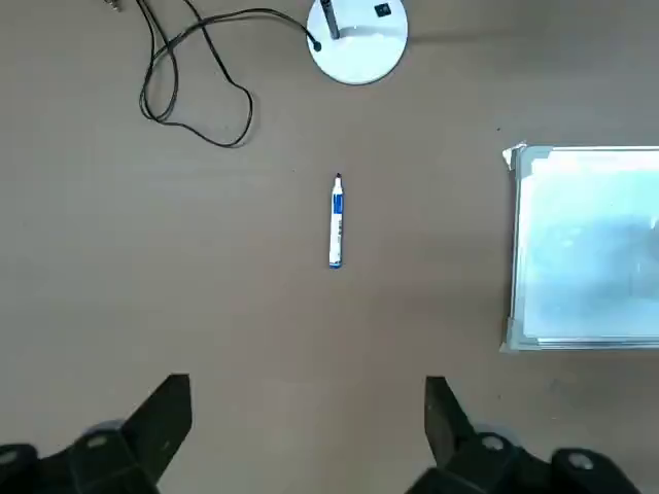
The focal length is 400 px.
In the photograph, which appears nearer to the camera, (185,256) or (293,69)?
(293,69)

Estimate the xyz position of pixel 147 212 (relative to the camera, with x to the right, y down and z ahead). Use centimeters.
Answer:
(-27.4, -6.0, 59.4)

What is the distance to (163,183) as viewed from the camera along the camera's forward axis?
58.8 cm

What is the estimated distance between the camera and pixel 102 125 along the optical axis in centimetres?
58.0

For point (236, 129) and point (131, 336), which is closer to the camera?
point (236, 129)

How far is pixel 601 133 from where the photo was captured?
0.562 metres

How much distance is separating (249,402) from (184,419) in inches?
20.74

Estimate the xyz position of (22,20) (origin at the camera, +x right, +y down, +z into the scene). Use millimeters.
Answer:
(-438, -330, 565)

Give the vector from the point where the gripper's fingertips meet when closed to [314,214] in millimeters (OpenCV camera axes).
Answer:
(-16, -107, 432)

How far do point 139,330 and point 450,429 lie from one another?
612 mm

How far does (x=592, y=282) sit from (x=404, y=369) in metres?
0.305

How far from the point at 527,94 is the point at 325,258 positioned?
370 millimetres

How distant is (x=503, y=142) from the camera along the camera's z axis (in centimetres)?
56.8

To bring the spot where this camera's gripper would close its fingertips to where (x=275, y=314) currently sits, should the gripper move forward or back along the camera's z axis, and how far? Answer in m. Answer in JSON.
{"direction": "forward", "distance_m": 0.451}

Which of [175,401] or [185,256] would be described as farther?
[185,256]

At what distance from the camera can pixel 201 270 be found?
60.3 cm

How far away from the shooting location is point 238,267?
600 mm

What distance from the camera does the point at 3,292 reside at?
61.5 centimetres

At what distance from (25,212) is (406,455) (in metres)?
0.696

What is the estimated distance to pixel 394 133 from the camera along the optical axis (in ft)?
1.873

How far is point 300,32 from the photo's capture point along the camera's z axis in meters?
0.558

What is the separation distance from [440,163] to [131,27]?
48.1cm

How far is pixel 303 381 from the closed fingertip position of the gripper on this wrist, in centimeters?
48.8

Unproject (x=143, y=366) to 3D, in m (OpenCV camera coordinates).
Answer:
(-0.294, 0.179, 0.623)

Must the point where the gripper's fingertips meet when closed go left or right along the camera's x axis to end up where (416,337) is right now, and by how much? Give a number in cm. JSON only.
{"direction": "right", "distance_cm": 13.8}
